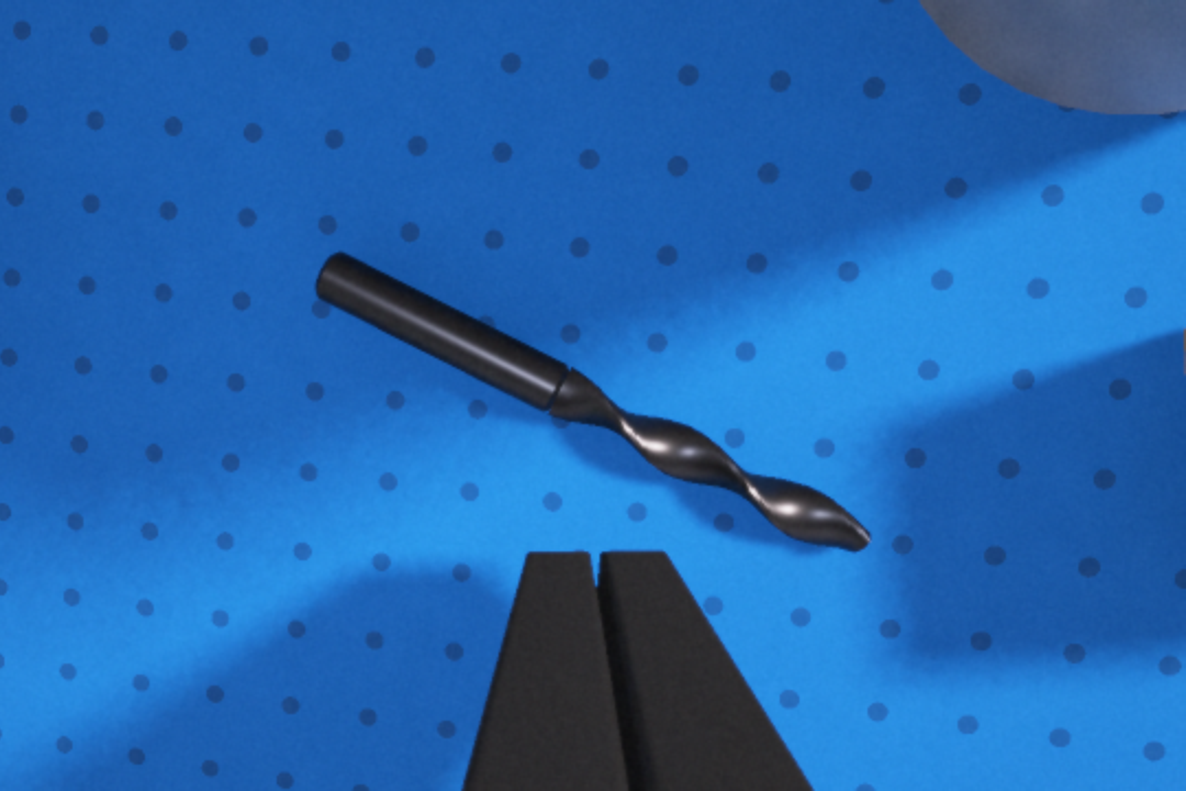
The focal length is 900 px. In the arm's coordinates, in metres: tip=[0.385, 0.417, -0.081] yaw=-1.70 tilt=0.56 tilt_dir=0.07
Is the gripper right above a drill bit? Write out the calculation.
Drill bit: at (576, 398)
Where the gripper would land: (591, 557)
Error right in the image ≈ -0.002 m
Error up in the image ≈ 0.017 m
Image right, in the arm's axes = (cos(yaw), sin(yaw)) = (cos(-1.70), sin(-1.70)) = (-0.129, -0.992)
Image up, in the arm's axes = (-sin(yaw), cos(yaw)) = (0.992, -0.129)
Move = error right × image right + error up × image up = -0.002 × (-0.129, -0.992) + 0.017 × (0.992, -0.129) = (0.017, 0.000) m
New position = tip + move = (0.385, 0.417) + (0.017, 0.000) = (0.402, 0.417) m
Distance to move = √(0.017² + 0.000²) = 0.017 m
Lined up (within 0.02 m)? 0.017 < 0.02, so yes
